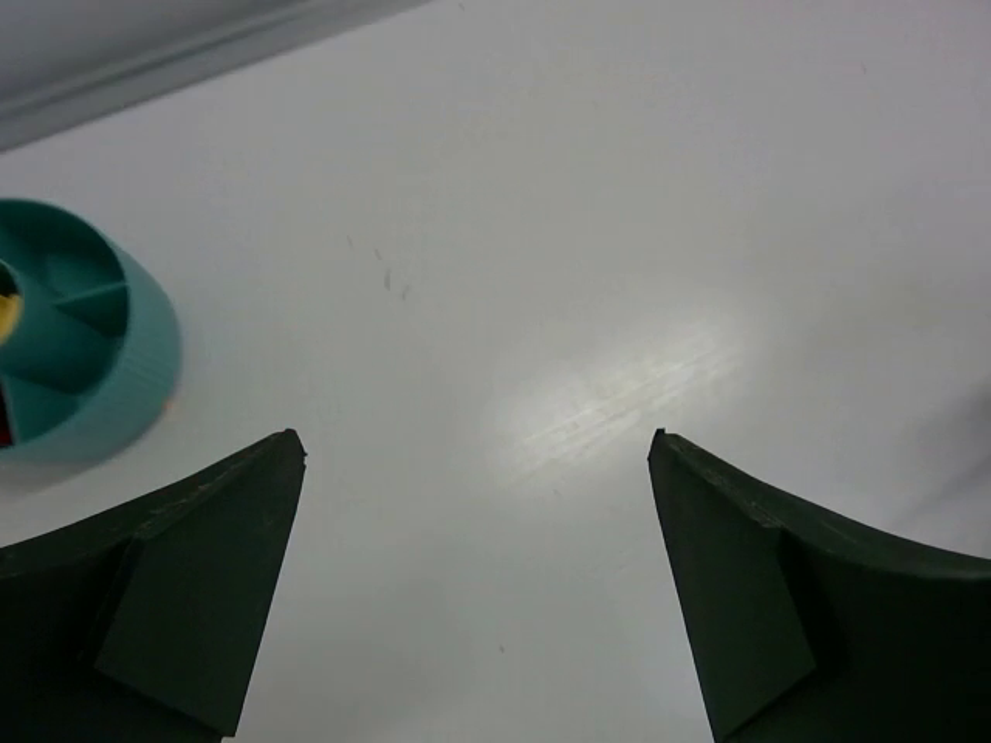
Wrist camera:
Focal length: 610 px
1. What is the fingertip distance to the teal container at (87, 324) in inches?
13.1
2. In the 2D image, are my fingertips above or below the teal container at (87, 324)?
below
